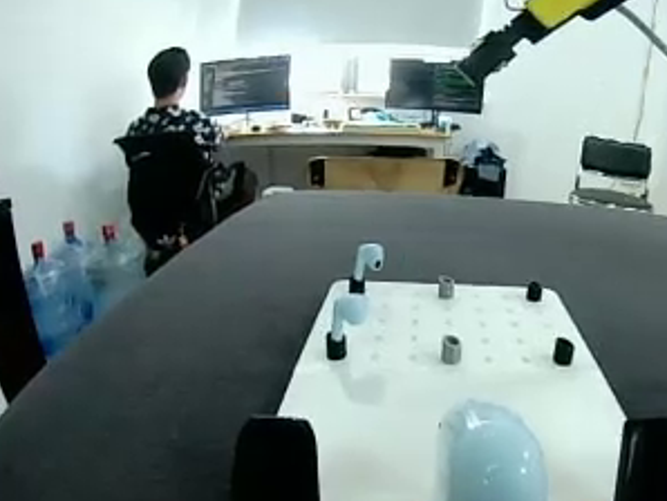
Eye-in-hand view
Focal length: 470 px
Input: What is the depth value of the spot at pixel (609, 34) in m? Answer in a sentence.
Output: The depth is 2.28 m.
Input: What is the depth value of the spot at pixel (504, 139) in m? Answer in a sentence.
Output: The depth is 2.64 m.
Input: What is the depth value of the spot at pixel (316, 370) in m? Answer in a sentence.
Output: The depth is 0.24 m.
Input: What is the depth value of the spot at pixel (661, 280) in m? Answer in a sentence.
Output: The depth is 0.34 m.
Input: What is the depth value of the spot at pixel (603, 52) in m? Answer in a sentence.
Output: The depth is 2.32 m.
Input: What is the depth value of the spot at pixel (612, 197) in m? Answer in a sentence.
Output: The depth is 1.75 m.
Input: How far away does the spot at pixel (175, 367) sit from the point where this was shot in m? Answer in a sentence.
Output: It's roughly 0.26 m from the lens.
